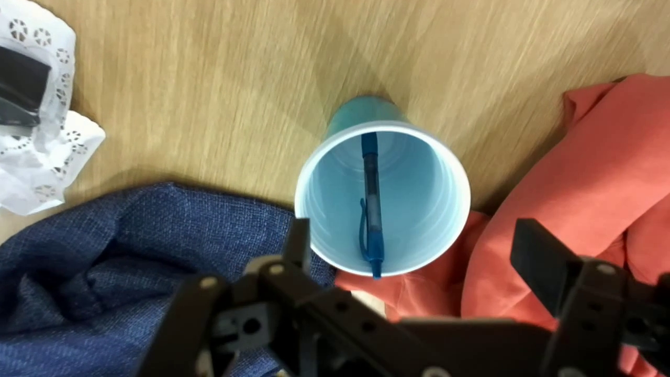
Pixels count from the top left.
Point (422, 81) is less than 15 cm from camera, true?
No.
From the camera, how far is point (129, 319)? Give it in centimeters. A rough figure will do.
33 cm.
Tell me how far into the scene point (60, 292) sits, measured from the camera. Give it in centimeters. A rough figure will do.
34 cm.
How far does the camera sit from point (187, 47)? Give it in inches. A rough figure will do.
11 in.
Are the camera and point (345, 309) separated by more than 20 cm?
No.
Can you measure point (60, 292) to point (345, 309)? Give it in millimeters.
354 mm.
